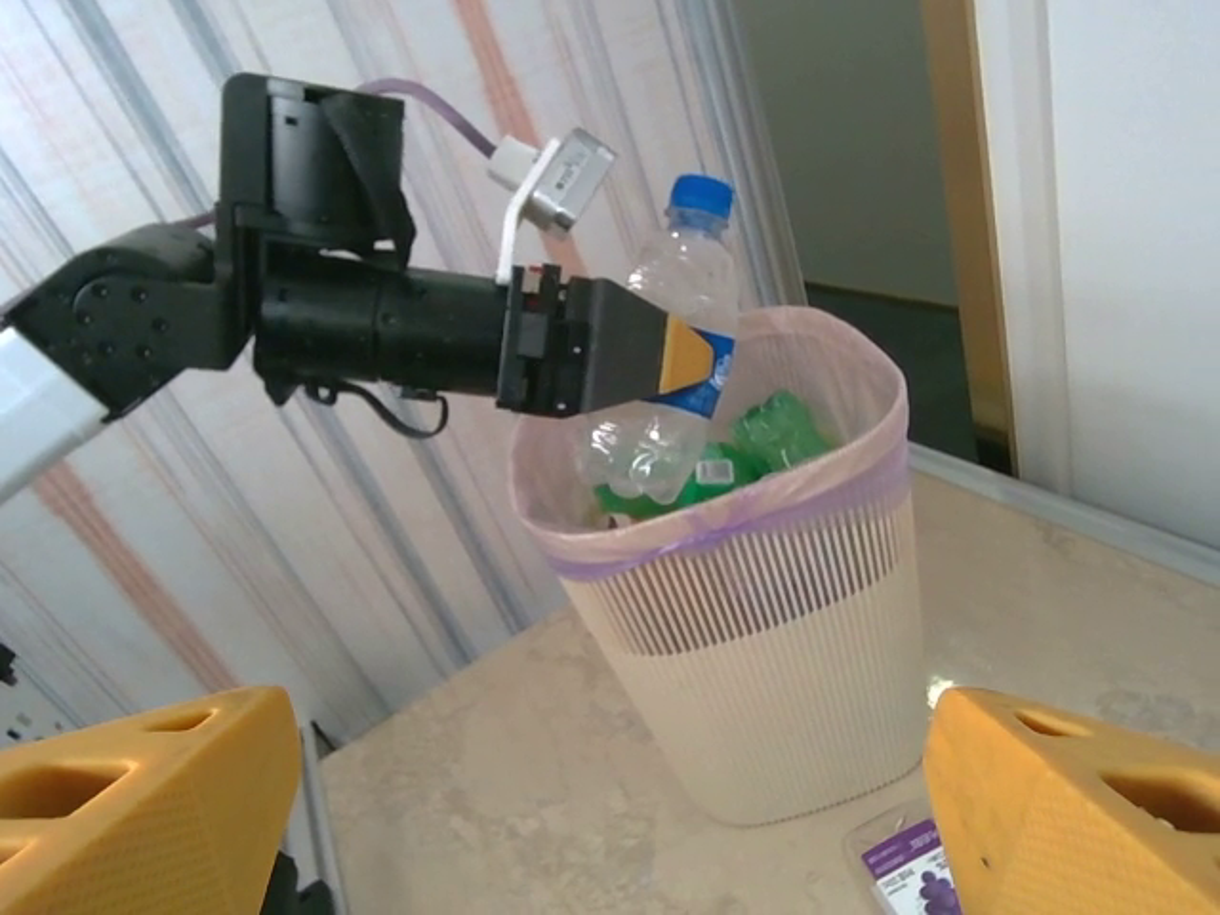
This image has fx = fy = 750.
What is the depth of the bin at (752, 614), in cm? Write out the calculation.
True size: about 20.4 cm
Edge pixels: (604, 649), (910, 504)
Size in pixels = sqrt((910 - 604)^2 + (649 - 504)^2) = 339 px
Depth = focal length * true size / size in pixels = 750 * 20.4 / 339 = 45.1 cm
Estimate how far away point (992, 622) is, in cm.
63.6
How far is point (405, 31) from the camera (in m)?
0.678
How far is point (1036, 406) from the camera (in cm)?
79.1
